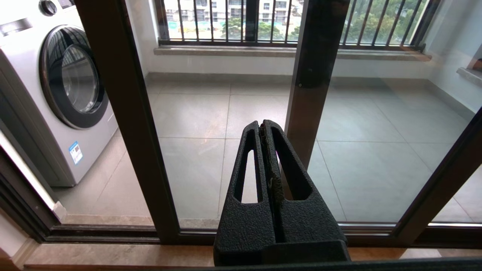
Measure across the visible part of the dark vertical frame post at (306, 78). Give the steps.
Real span ≈ 9.1 cm
Edge pixels: (293, 75), (329, 84)
Span in pixels = √((329 − 293)² + (84 − 75)²) = 37 px
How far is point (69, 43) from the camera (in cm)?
108.6
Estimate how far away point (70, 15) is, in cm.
111.9
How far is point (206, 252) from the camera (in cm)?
95.9
